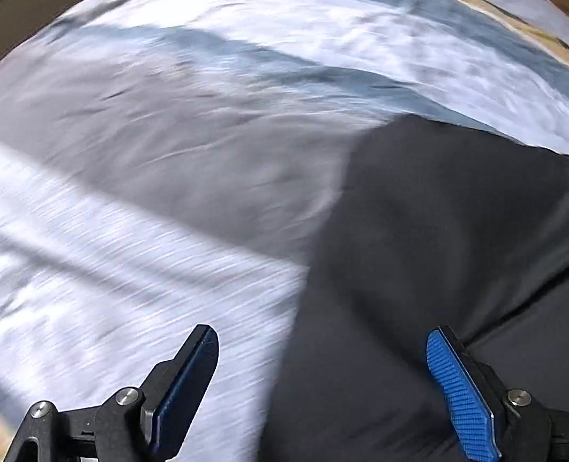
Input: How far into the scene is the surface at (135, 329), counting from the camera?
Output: 17.4cm.
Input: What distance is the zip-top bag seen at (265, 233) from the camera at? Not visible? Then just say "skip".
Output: skip
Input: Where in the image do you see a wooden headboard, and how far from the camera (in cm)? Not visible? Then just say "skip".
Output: skip
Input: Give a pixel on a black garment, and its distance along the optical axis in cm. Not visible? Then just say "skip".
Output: (502, 252), 16.3cm
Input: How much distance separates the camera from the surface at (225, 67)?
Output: 31.3cm.
